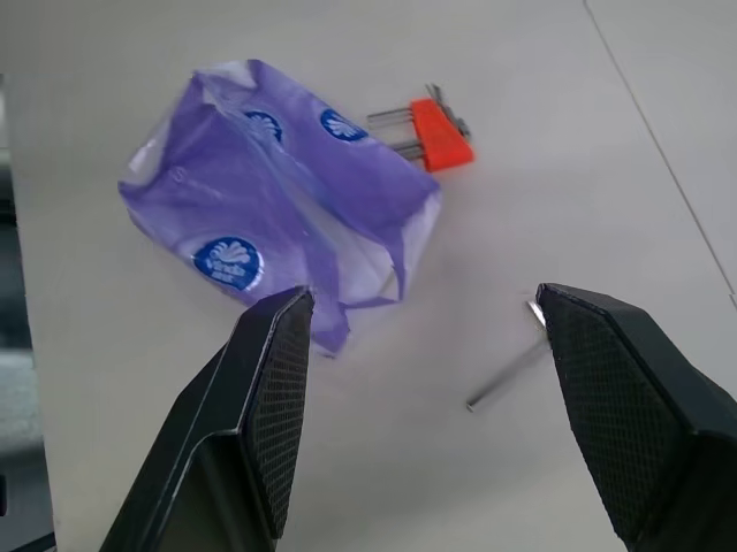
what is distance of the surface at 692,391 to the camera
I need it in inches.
2.4in
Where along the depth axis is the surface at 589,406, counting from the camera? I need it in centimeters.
7.9cm
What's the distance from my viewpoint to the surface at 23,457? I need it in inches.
8.0in
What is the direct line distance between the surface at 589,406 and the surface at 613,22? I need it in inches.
16.3in
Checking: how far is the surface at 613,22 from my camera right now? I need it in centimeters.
37.4cm
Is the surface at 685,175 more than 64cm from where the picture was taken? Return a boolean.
False
